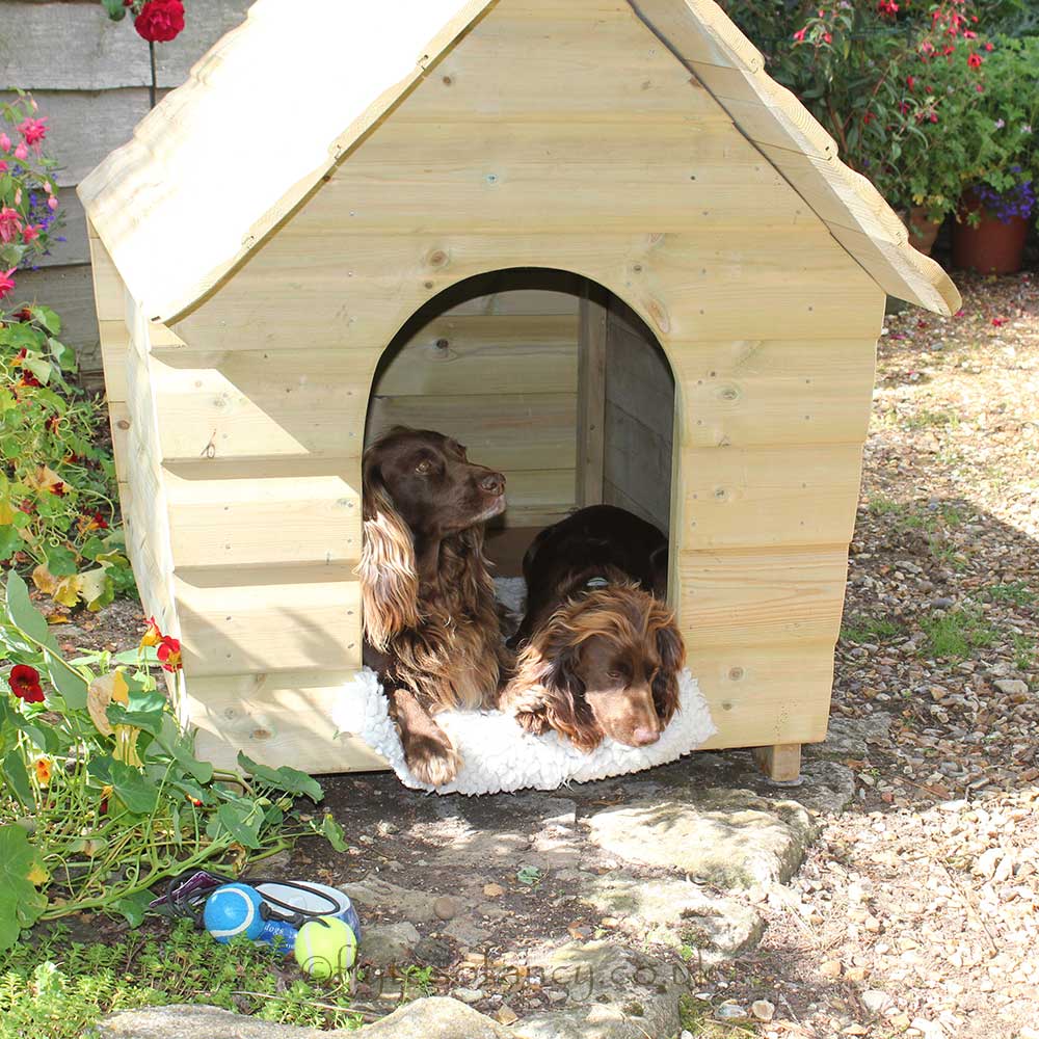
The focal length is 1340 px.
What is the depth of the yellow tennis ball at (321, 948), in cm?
294.7
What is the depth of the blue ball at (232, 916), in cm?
300.6
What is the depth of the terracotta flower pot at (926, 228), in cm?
922.7
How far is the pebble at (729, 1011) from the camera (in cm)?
294.3
